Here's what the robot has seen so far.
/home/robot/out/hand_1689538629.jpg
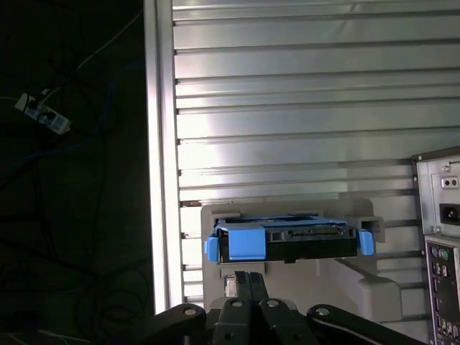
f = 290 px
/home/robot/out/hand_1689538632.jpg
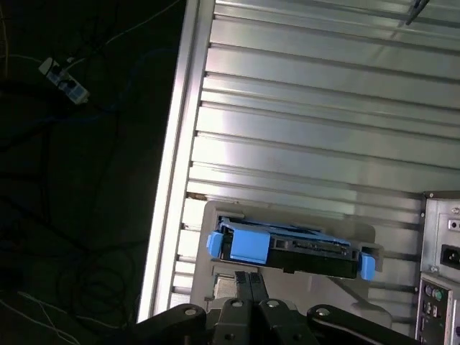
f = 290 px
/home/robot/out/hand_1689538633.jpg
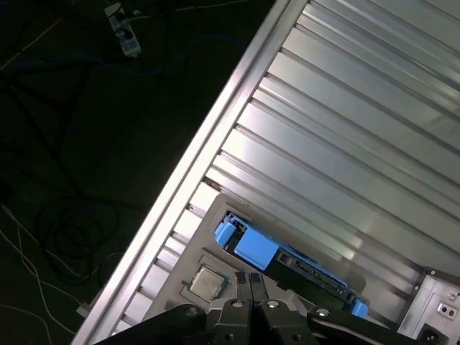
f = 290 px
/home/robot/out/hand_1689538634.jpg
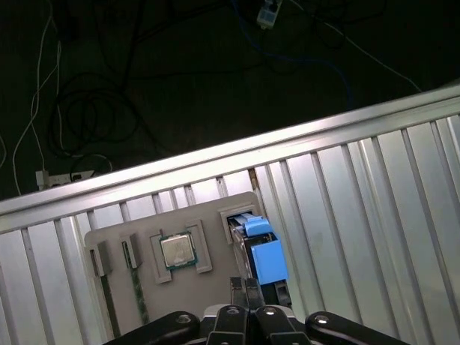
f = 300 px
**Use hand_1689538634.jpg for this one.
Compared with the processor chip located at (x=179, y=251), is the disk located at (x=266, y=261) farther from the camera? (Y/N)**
N.

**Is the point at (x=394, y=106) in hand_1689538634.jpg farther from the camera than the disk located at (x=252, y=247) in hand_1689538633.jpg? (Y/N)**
Y.

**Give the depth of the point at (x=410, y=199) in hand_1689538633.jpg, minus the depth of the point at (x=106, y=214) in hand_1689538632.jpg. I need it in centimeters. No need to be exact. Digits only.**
-79

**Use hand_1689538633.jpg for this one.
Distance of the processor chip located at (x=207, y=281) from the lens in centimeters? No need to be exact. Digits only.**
34

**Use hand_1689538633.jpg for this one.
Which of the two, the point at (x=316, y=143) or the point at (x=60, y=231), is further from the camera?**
point at (x=60, y=231)

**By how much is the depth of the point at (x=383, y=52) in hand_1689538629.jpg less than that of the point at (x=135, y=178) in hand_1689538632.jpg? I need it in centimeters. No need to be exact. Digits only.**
79

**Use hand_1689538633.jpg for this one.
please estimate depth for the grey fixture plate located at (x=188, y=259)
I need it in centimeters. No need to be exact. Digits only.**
35

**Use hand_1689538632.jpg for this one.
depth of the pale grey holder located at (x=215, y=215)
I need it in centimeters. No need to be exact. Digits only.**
35

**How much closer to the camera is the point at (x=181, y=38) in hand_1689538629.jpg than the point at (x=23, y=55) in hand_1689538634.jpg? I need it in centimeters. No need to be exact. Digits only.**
81

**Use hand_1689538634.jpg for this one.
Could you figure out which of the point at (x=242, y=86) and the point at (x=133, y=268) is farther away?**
point at (x=242, y=86)

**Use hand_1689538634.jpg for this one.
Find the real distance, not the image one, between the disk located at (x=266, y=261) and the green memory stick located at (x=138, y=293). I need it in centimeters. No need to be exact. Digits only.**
19

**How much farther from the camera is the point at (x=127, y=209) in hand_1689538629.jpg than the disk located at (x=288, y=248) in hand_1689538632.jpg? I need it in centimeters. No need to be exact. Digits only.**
96

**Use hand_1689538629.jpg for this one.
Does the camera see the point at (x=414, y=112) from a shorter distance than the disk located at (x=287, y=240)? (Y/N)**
N.

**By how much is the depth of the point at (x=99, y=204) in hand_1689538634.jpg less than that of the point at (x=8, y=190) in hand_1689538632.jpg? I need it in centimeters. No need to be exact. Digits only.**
79

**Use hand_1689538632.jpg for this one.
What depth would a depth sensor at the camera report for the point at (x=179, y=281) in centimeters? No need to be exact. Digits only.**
35

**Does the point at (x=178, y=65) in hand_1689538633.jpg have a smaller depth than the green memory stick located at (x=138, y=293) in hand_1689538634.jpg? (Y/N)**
N.

